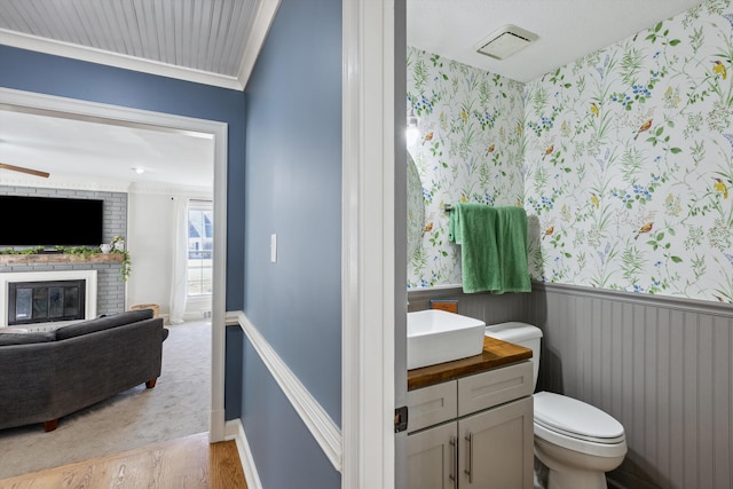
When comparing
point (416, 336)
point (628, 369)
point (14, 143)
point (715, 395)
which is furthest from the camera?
point (14, 143)

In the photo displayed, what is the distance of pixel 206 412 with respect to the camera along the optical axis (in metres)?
2.80

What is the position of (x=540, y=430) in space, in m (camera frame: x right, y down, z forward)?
(0.82, 0.87, 1.68)

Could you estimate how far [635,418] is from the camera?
6.07 ft

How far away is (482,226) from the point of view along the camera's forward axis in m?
2.11

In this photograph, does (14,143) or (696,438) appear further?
(14,143)

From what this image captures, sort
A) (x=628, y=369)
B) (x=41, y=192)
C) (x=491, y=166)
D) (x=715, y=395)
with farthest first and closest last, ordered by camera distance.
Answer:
(x=41, y=192) > (x=491, y=166) > (x=628, y=369) > (x=715, y=395)

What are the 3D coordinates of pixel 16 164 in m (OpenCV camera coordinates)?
(-4.61, -1.06, 4.70)

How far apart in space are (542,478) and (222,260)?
221 cm

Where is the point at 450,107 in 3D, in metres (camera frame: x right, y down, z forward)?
(0.50, -0.82, 2.12)

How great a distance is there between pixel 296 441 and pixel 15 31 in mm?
2368

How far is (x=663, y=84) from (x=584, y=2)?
0.58m

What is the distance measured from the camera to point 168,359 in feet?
13.8

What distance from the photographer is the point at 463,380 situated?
1.26 meters

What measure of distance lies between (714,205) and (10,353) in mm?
4104

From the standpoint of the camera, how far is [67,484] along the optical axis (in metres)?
1.92

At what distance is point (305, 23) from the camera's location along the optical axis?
1135 mm

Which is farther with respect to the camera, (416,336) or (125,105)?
(125,105)

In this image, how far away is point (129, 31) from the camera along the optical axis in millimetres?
1769

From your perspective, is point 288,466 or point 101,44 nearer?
point 288,466

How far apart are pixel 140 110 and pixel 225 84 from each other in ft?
1.73

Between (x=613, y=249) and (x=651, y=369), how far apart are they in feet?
2.08

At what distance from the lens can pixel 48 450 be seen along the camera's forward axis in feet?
7.45
